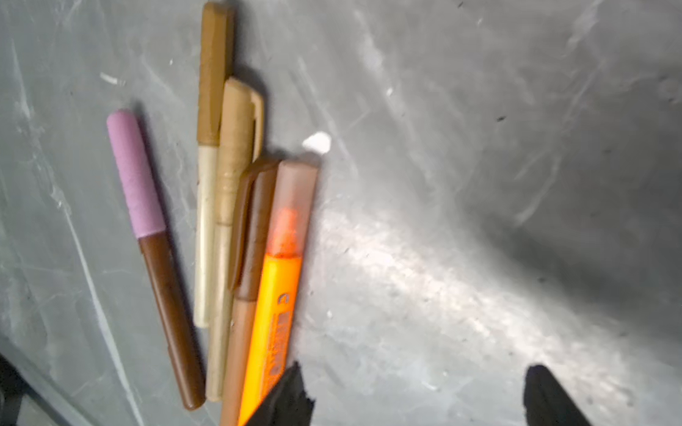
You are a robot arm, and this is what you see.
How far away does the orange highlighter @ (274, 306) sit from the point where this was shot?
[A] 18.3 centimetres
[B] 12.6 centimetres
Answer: [A]
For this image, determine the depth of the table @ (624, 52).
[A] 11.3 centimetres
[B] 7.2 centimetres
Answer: [A]
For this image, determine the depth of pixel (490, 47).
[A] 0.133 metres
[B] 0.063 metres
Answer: [A]
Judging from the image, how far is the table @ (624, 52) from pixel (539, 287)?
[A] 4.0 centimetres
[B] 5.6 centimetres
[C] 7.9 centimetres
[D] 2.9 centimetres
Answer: [C]
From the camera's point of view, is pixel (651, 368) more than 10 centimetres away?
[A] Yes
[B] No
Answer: [A]
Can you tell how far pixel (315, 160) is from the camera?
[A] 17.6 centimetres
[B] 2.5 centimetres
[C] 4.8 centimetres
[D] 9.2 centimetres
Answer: [A]
